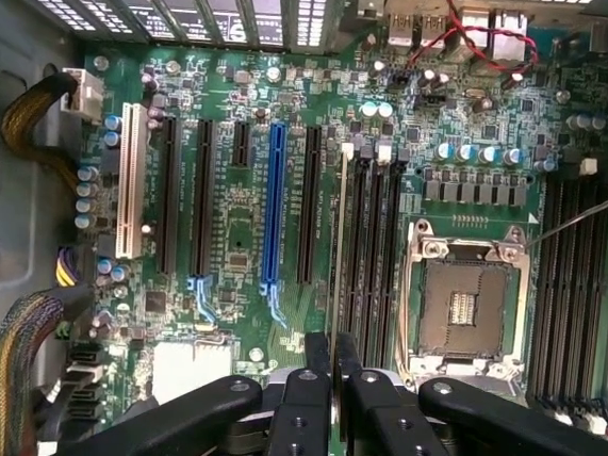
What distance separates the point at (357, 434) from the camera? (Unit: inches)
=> 4.0 inches
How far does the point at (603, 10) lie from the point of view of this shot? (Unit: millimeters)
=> 212 millimeters
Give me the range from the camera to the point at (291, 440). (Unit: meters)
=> 0.080 meters
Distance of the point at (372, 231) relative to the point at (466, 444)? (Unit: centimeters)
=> 15.3 centimeters
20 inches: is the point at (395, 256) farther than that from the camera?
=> No
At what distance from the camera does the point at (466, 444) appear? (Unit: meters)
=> 0.097 meters
